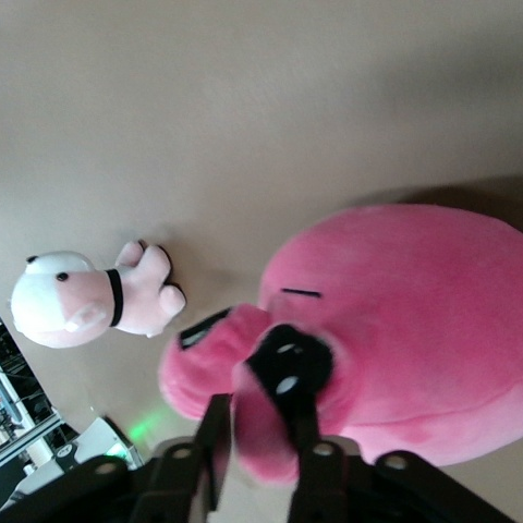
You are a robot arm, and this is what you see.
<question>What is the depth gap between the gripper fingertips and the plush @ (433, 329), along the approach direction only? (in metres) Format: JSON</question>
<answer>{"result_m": 0.024}</answer>
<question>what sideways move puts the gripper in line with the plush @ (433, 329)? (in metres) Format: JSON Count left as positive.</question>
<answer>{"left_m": -0.074}</answer>
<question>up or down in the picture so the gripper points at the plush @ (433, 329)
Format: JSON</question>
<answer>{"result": "up"}</answer>
